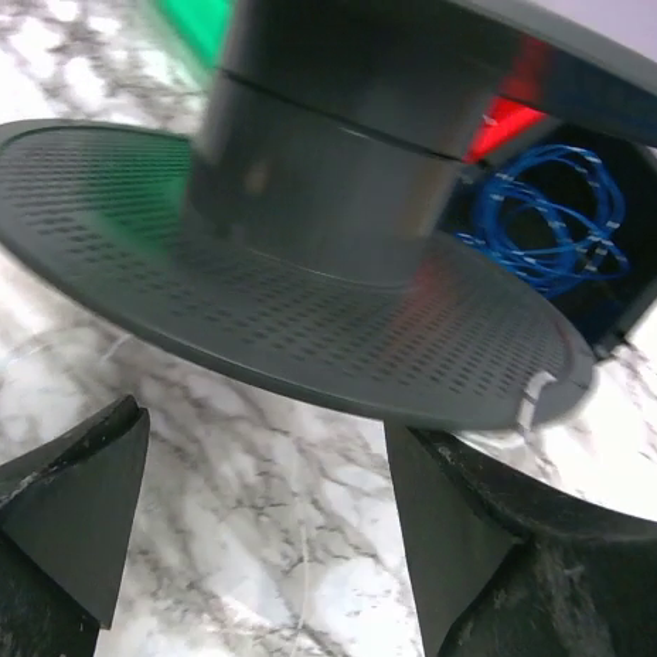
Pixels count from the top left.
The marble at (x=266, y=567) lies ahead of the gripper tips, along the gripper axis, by 0.4 inches.
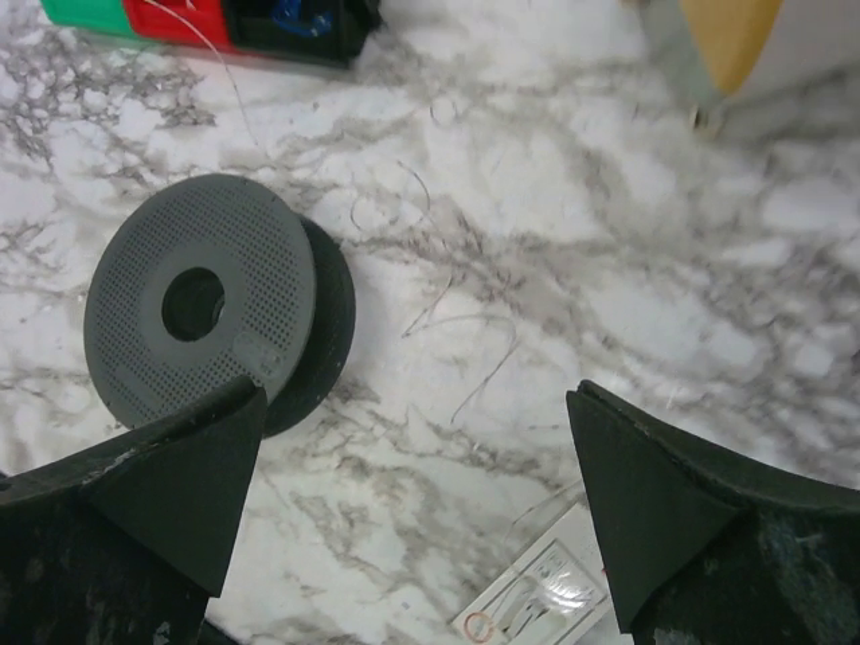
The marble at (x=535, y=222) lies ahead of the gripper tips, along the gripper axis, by 8.9 inches.
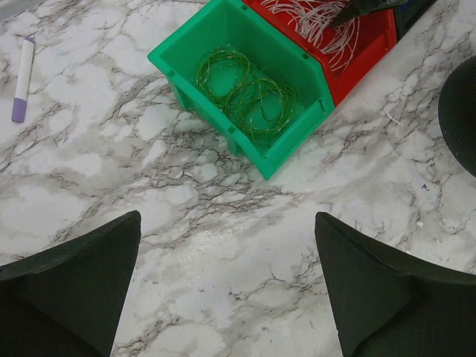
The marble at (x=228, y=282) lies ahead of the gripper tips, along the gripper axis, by 1.8 inches.
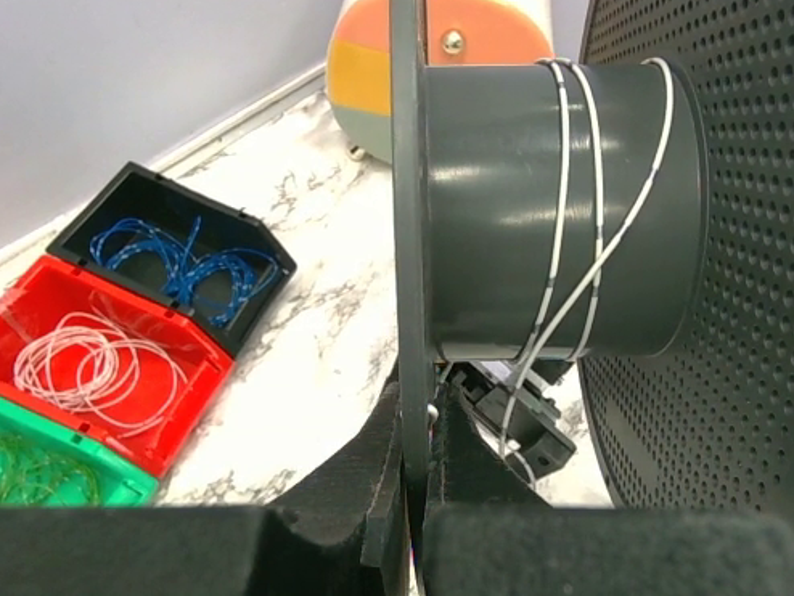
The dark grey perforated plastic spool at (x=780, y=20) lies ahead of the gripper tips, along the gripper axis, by 1.3 inches.
